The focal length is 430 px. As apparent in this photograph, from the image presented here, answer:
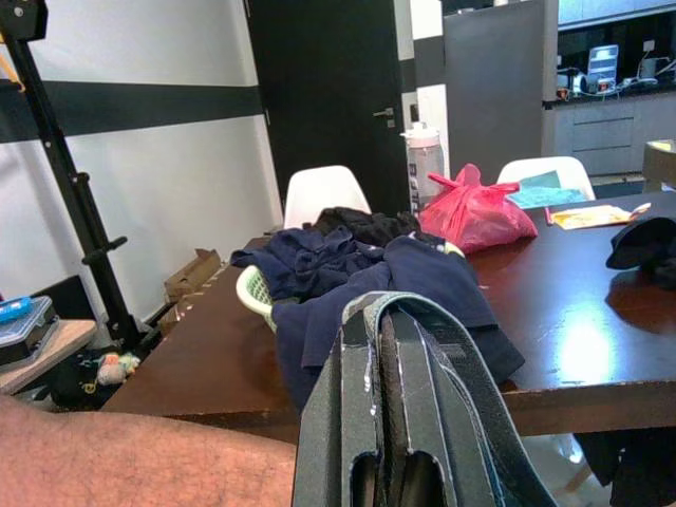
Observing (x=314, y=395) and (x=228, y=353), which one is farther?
(x=228, y=353)

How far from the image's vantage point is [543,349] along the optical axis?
1.629 ft

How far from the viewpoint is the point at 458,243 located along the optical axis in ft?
2.539

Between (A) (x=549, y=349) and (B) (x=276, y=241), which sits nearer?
(A) (x=549, y=349)

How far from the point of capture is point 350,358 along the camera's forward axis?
0.080m

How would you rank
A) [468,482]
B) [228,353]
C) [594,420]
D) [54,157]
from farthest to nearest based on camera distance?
1. [54,157]
2. [228,353]
3. [594,420]
4. [468,482]

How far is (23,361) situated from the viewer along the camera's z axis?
0.597 meters

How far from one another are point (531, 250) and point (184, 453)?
0.717 metres

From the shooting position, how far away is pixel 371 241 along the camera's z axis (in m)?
0.610

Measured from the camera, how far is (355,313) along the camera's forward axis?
0.326 ft

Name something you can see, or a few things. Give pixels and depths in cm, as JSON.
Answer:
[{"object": "dark wooden worktop", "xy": [590, 316], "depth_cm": 54.4}]

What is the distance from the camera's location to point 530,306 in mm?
590

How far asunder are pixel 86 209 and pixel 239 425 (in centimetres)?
142.0

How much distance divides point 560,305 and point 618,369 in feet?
0.475

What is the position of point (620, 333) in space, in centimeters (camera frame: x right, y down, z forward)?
(33.1, 9.5, 50.2)

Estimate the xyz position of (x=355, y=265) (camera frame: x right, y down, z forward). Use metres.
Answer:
(0.019, 0.017, 0.584)

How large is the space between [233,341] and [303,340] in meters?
0.217

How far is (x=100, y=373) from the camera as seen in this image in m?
1.344
